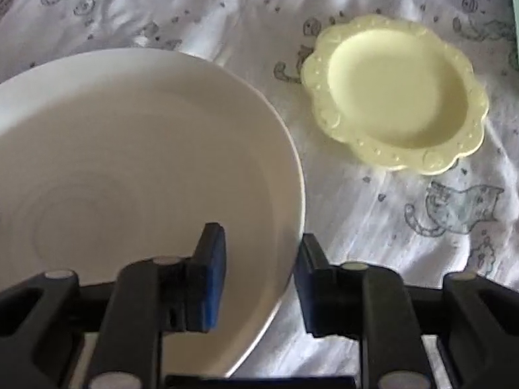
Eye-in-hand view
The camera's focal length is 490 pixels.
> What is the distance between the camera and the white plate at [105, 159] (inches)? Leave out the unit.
7.7
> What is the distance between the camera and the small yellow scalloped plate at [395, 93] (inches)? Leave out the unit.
9.8
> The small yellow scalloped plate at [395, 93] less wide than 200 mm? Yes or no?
Yes
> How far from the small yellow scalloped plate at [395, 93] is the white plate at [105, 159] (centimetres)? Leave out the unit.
14.8
